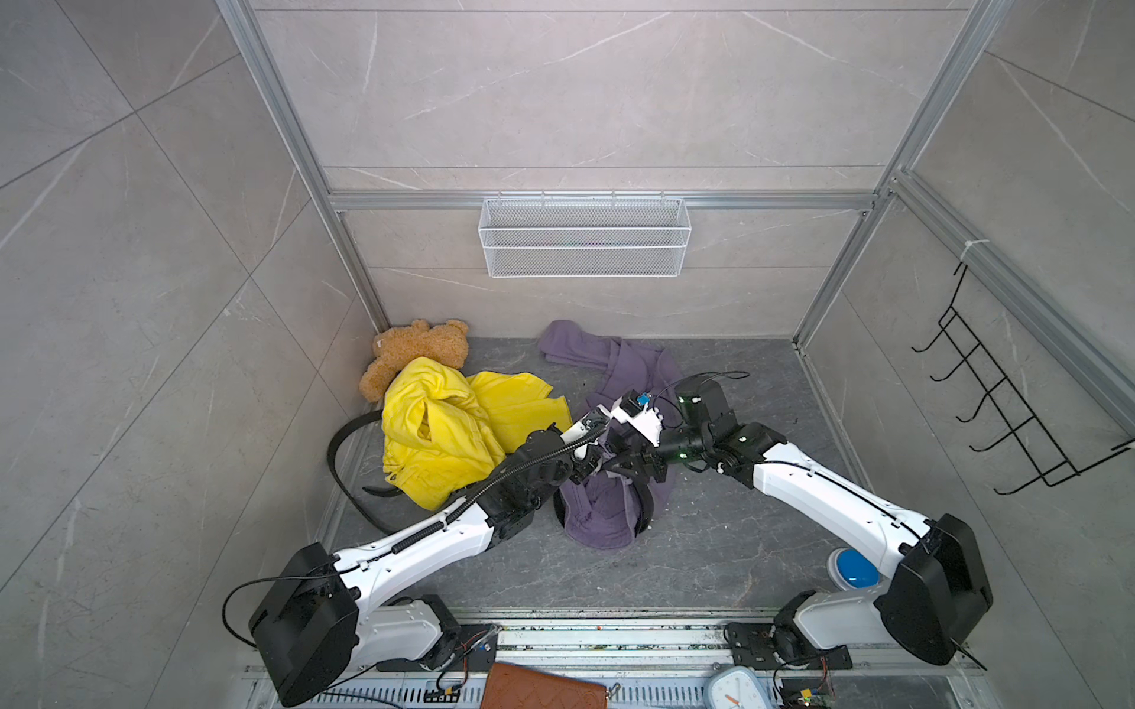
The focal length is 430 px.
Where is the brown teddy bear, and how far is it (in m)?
(448, 343), 1.088 m
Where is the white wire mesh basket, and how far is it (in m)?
(529, 246), 0.951 m
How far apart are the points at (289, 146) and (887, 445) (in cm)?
138.9
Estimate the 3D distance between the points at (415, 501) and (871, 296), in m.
1.104
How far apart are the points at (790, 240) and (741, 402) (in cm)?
41.0
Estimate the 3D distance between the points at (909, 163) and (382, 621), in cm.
121.3
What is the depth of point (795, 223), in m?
0.997
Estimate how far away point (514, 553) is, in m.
0.856
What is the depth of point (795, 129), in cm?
84.0
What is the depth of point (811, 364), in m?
1.247
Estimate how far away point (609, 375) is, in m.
1.136
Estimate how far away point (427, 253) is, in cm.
104.6
